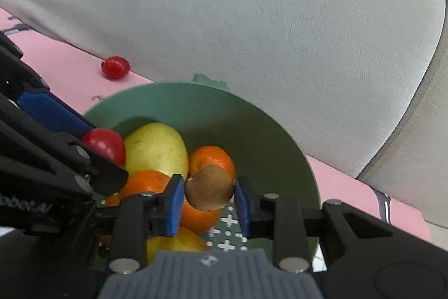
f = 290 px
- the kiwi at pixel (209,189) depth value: 5.4 in
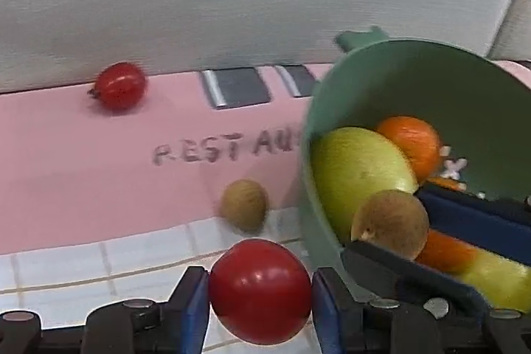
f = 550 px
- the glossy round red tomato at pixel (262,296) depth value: 5.2 in
